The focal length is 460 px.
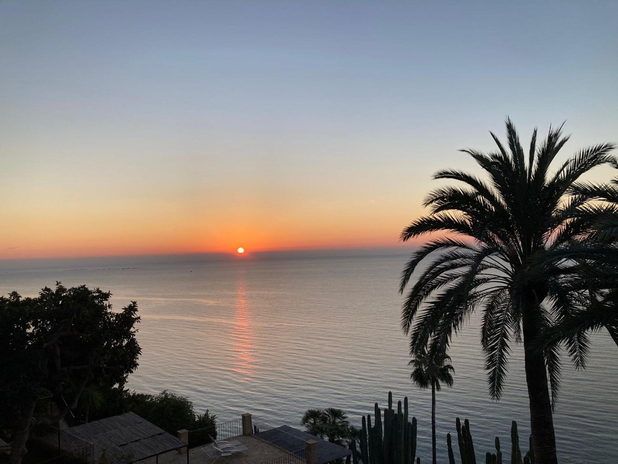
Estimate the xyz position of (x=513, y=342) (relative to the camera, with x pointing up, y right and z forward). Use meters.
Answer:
(-16.39, 30.20, 67.44)

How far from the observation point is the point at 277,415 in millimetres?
40812

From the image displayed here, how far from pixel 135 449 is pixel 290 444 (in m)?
6.78

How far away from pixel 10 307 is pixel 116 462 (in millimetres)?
7215

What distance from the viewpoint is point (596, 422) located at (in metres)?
36.0

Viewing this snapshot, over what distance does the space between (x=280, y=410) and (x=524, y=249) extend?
34056mm

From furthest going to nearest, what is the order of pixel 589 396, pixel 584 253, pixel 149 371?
pixel 149 371 > pixel 589 396 > pixel 584 253

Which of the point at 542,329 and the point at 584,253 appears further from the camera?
the point at 542,329

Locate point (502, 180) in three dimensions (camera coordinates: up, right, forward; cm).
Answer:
(148, 563, 1323)

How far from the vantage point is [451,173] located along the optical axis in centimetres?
1402

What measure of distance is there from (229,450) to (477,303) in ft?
39.8

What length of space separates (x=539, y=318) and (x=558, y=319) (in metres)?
0.47

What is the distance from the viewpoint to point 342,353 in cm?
6184

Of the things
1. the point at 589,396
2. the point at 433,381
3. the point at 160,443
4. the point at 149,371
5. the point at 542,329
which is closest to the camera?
the point at 542,329

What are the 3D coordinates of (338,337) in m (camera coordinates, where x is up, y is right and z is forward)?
(-16.75, 4.76, 72.75)

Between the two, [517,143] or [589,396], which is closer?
[517,143]

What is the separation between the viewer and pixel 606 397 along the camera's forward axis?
40.8m

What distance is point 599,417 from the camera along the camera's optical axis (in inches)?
1452

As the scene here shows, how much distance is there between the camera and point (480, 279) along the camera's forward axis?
1447 centimetres

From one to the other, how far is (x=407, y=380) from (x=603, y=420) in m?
18.7

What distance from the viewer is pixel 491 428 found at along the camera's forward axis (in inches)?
1410

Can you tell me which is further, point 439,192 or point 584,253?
point 439,192

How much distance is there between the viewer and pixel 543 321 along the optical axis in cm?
1227
